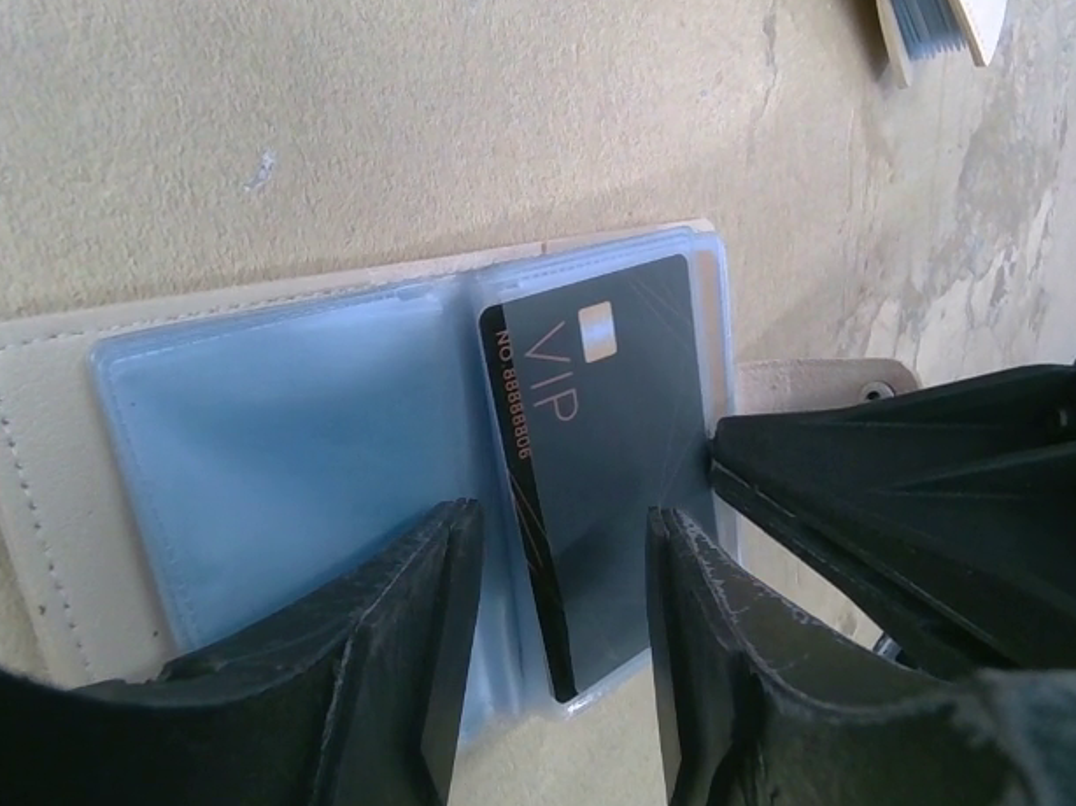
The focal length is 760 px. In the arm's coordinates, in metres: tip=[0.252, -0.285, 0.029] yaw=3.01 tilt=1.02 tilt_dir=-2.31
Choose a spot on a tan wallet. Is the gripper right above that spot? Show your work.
Tan wallet: pixel (20, 360)
Spot straight below the gripper: (544, 513)
Error right in the picture: about -0.082 m
Error up in the picture: about 0.032 m
Picture right, in the arm's axes = (cos(yaw), sin(yaw)) = (cos(3.01), sin(3.01)) = (-0.991, 0.131)
Picture up, in the arm's axes = (-sin(yaw), cos(yaw)) = (-0.131, -0.991)
Move = error right * picture right + error up * picture up = -0.082 * (-0.991, 0.131) + 0.032 * (-0.131, -0.991) = (0.077, -0.042) m
Target = tip + move = (0.252, -0.285) + (0.077, -0.042) = (0.329, -0.327) m
Distance to move = sqrt(0.077^2 + (-0.042)^2) = 0.088 m
Lined up (within 0.02 m)? 0.088 >= 0.02, so no
